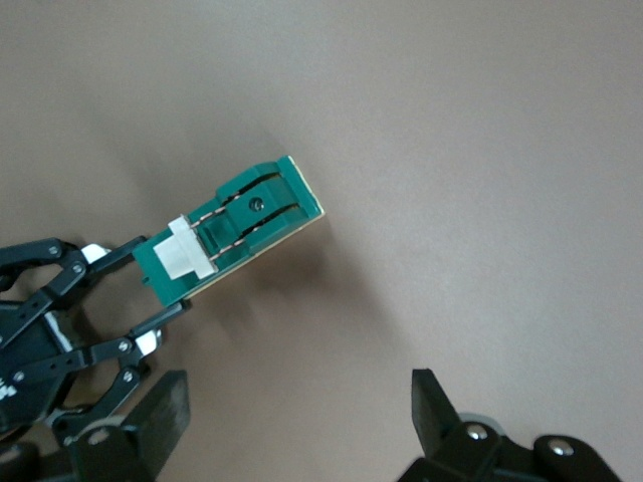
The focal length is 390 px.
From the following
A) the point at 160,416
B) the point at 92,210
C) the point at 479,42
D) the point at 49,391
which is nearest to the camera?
the point at 160,416

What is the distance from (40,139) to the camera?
0.283 m

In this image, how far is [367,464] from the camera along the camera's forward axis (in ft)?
0.893

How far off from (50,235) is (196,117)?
140 mm

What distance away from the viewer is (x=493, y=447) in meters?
0.099

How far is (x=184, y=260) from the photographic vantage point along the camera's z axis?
0.227m

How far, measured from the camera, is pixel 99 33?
27.7cm

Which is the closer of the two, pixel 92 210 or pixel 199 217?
pixel 199 217

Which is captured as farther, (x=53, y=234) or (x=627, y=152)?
(x=53, y=234)

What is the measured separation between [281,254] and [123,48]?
18.7 cm

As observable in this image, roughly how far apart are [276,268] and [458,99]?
0.553ft

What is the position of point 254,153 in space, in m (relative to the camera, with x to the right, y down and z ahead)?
(-0.048, -0.062, 0.271)

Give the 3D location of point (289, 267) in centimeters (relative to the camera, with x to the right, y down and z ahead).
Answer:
(-2.4, 1.7, 27.2)

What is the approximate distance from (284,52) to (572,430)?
0.324 meters

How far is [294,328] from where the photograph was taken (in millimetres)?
273

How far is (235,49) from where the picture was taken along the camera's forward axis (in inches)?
10.63

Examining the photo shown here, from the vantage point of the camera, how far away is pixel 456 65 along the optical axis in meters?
0.259

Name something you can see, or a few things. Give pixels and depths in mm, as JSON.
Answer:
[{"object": "load switch", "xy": [240, 226], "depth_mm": 227}]
